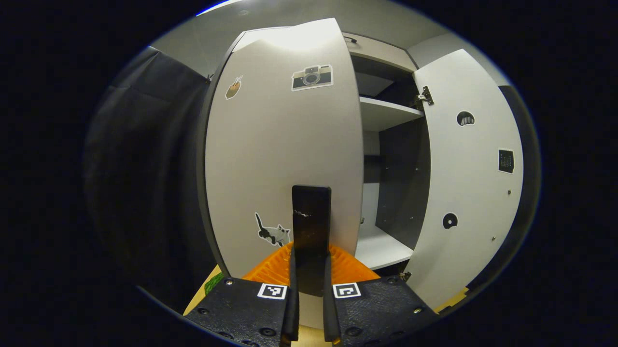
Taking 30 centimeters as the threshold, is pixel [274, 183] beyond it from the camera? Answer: No.
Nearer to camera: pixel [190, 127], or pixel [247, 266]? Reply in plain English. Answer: Looking at pixel [190, 127] and pixel [247, 266], the camera sits closer to pixel [247, 266].
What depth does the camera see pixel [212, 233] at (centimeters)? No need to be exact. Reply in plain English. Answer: The depth of pixel [212, 233] is 22 centimeters.
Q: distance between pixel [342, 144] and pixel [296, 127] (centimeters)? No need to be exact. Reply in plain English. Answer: The segment joining pixel [342, 144] and pixel [296, 127] has a length of 6 centimeters.
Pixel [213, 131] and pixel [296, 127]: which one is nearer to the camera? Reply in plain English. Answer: In this photo, of pixel [213, 131] and pixel [296, 127], the one closer to the camera is pixel [296, 127].
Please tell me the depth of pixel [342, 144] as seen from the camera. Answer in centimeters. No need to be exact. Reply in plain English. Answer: From the viewpoint of this photo, pixel [342, 144] is 14 centimeters away.
